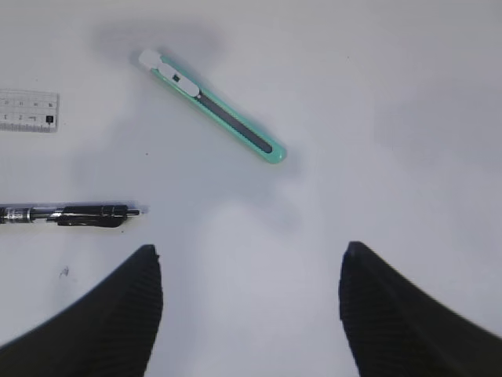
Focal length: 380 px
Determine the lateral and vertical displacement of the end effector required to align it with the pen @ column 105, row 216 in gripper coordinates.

99 millimetres left, 68 millimetres down.

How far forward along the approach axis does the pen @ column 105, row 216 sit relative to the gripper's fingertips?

140 millimetres.

